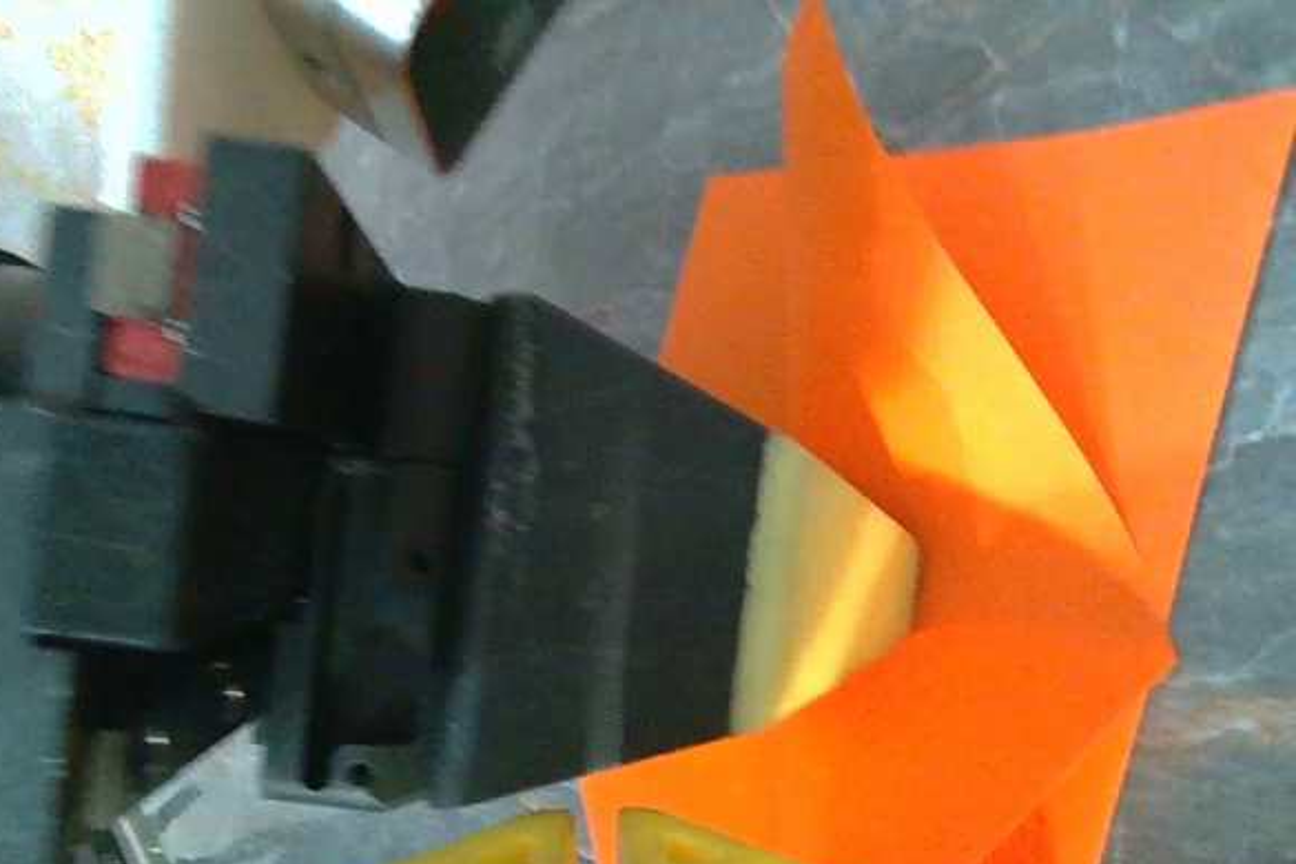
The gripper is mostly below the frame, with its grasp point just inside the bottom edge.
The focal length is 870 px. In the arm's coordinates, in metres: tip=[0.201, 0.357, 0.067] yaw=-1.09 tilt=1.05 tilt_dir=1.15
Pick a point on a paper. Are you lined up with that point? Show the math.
Paper: at (993, 331)
Spot straight below the gripper: (831, 835)
Error right in the image ≈ 0.032 m
Error up in the image ≈ 0.067 m
Image right, in the arm's axes = (cos(yaw), sin(yaw)) = (cos(-1.09), sin(-1.09)) = (0.462, -0.887)
Image up, in the arm's axes = (-sin(yaw), cos(yaw)) = (0.887, 0.462)
Move = error right * image right + error up * image up = 0.032 * (0.462, -0.887) + 0.067 * (0.887, 0.462) = (0.074, 0.003) m
Target = tip + move = (0.201, 0.357) + (0.074, 0.003) = (0.275, 0.360) m
Length of the move = sqrt(0.074^2 + 0.003^2) = 0.074 m
Lined up (within 0.02 m)? 0.074 >= 0.02, so no
